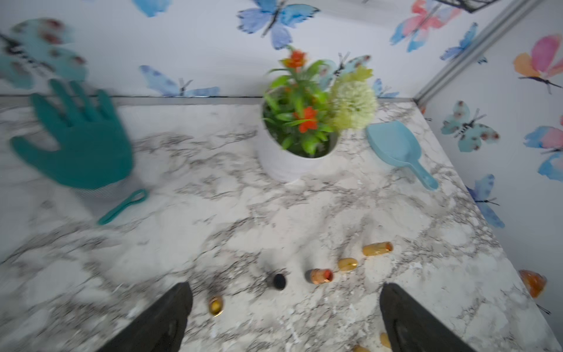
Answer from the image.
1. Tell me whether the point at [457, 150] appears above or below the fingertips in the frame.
Above
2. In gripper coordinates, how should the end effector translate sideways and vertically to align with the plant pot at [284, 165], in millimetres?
right by 1, down by 28
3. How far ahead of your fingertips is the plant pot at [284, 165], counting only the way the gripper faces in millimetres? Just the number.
209
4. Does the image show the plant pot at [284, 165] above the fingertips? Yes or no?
Yes
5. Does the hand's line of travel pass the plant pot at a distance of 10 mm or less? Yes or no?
No
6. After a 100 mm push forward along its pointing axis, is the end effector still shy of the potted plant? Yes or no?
Yes
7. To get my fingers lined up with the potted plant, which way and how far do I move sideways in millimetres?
right by 28
